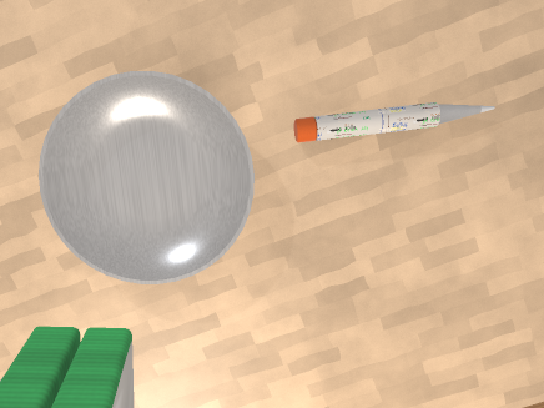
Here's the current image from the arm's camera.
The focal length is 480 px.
Query: the depth at the marker at 381,120?
Result: 35.7 cm
Query: Not the pixel distance, the real one: how far is the bowl at 146,177 from the marker at 381,120?
Result: 17.5 cm
Query: Next: the spot at 35,268 or the spot at 539,337, which is closer to the camera?
Result: the spot at 35,268
Query: i need the depth for the spot at 68,139
Result: 33.1 cm
Query: what is distance of the bowl at 146,177 to the camera
Result: 35.8 cm
Query: I need to know: is the spot at 497,321 nearer the camera than the spot at 398,119 is? True or false?
Result: false
